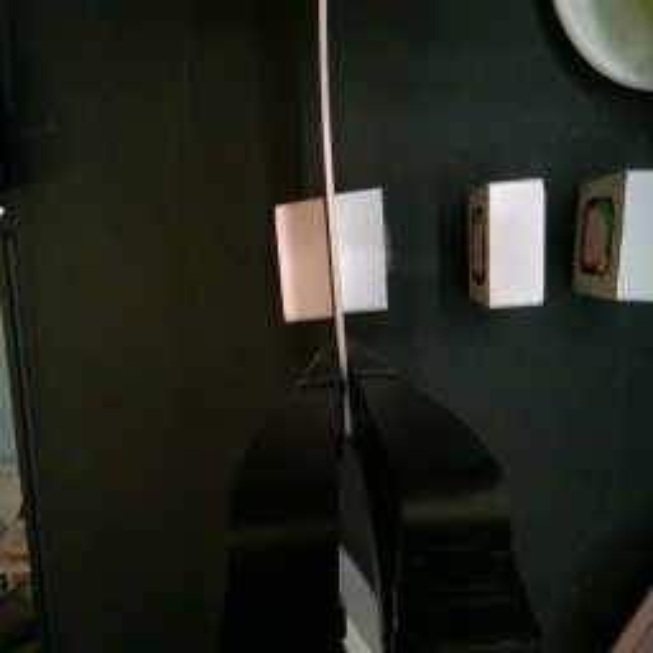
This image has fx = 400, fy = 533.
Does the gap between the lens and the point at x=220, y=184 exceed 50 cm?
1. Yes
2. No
2.
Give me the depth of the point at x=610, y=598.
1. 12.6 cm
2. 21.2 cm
2.
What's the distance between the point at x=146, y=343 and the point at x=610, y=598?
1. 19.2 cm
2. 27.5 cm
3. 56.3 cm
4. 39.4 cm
2.
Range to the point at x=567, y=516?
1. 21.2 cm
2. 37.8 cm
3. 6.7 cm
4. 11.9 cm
1.
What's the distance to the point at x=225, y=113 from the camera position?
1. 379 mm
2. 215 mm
2.
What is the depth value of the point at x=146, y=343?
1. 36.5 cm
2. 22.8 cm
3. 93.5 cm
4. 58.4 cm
2.
